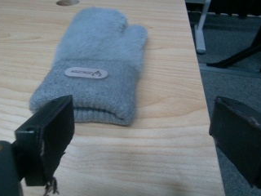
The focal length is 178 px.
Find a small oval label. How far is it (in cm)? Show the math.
Location: (86, 73)
Edges: (64, 71), (107, 74)
Size in pixels = sqrt((107 - 64)**2 + (74 - 71)**2) = 43 px
Physical size ~ 3.7 cm
Depth = focal length * physical size / size in pixels = 178 * 3.7 / 43 = 15.3 cm
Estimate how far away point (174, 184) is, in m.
0.12
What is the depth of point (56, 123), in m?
0.08
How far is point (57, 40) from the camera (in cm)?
25.8
